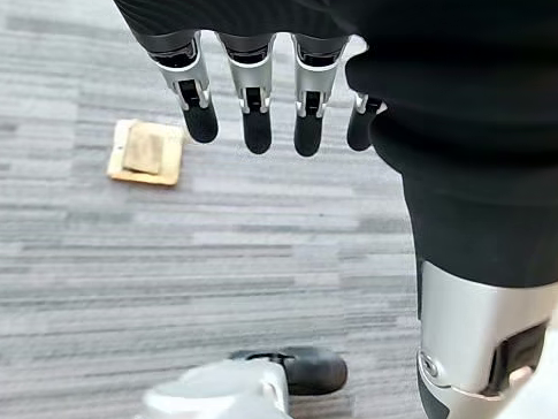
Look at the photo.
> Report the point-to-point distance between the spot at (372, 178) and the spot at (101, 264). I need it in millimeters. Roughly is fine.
The spot at (372, 178) and the spot at (101, 264) are 523 mm apart.
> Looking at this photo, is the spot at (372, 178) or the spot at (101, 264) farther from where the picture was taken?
Depth comparison of the spot at (372, 178) and the spot at (101, 264): the farther is the spot at (372, 178).
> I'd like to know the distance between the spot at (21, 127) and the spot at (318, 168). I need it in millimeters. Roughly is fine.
The actual distance between the spot at (21, 127) and the spot at (318, 168) is close to 522 mm.
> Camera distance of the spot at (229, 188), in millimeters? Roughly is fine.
Seen from the camera, the spot at (229, 188) lies at a depth of 664 mm.
